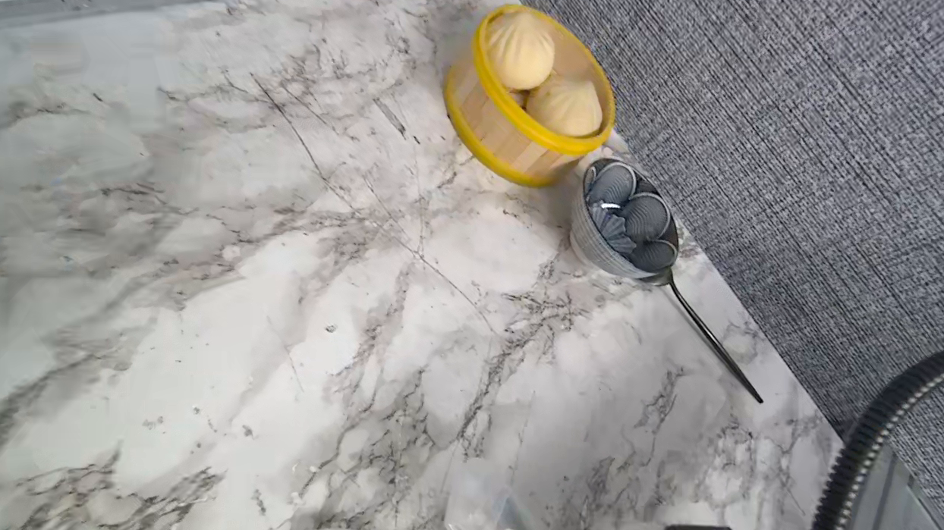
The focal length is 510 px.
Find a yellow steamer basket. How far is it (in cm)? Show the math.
Location: (530, 153)
Endpoints: (472, 43), (583, 155)
Apparent span = sqrt((583 - 472)**2 + (155 - 43)**2) = 158 px
Real span ~ 13.9 cm
Distance = focal length * real span / apparent span = 510 * 13.9 / 158 = 44.9 cm
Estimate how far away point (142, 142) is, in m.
0.343
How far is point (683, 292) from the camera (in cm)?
55.2
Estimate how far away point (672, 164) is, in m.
0.659
